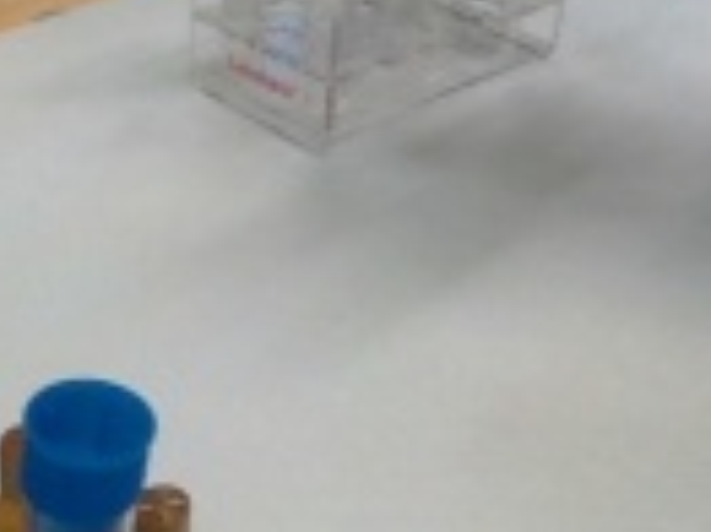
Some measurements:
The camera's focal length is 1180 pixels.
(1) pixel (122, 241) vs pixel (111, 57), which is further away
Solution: That's pixel (111, 57).
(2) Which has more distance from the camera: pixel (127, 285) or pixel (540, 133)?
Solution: That would be pixel (540, 133).
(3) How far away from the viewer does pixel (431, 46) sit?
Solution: It's about 19.2 inches away.
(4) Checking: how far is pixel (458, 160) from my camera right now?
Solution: It's 18.2 inches away.
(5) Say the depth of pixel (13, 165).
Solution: I'd say 17.0 inches.
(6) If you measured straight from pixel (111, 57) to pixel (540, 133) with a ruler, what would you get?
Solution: Roughly 7.4 inches.
